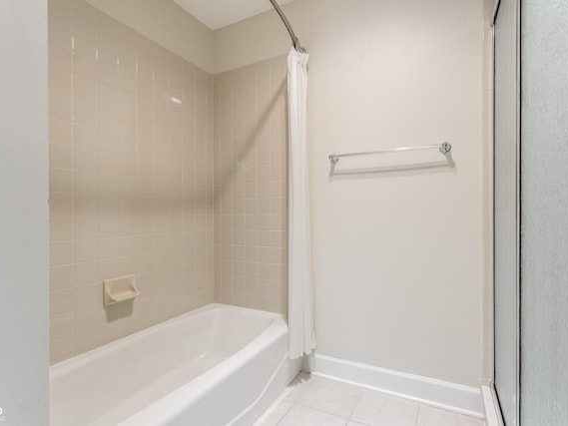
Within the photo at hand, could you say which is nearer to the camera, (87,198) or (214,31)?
(87,198)

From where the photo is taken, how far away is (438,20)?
1.41 m

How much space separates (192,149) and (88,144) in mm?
659

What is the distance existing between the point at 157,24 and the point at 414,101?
5.24 feet

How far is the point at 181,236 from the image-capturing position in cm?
189

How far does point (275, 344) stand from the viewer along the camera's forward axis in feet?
5.03

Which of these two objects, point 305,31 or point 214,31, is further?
point 214,31

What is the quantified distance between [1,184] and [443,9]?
187 cm

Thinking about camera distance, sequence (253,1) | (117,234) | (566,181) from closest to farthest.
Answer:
(566,181) → (117,234) → (253,1)

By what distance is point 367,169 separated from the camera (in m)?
1.59

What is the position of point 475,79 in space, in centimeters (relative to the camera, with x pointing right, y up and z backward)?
(95, 66, -134)

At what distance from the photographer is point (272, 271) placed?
1.91m

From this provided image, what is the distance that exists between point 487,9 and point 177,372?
255 cm

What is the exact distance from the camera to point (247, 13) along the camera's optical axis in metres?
1.93

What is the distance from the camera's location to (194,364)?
1769 millimetres

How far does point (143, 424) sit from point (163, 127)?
152 centimetres

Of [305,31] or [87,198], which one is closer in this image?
[87,198]

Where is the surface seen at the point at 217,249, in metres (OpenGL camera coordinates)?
(-0.50, -0.28, -2.13)

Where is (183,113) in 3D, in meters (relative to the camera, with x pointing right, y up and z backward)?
(-0.68, 0.67, -1.90)

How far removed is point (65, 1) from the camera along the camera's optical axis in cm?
131

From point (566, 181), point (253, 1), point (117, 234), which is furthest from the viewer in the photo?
point (253, 1)

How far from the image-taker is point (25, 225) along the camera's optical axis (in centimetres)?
43

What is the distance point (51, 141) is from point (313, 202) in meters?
1.33
